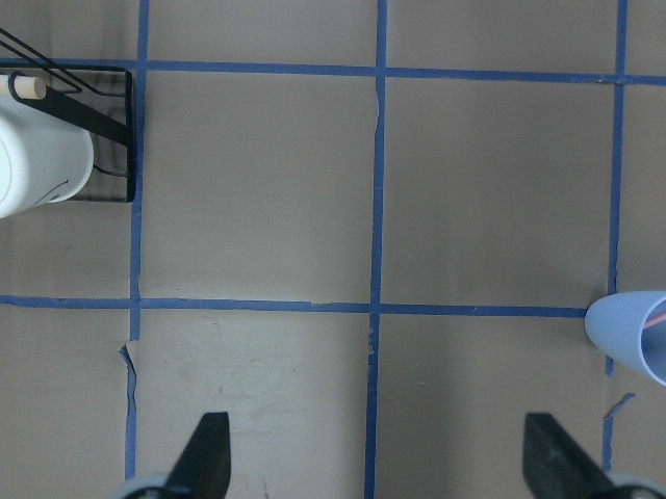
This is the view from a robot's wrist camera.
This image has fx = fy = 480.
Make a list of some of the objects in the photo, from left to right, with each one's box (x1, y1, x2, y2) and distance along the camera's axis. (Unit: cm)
black wire rack: [0, 27, 136, 203], 47.8 cm
white mug: [0, 97, 94, 218], 35.0 cm
light blue cup: [585, 291, 666, 386], 39.9 cm

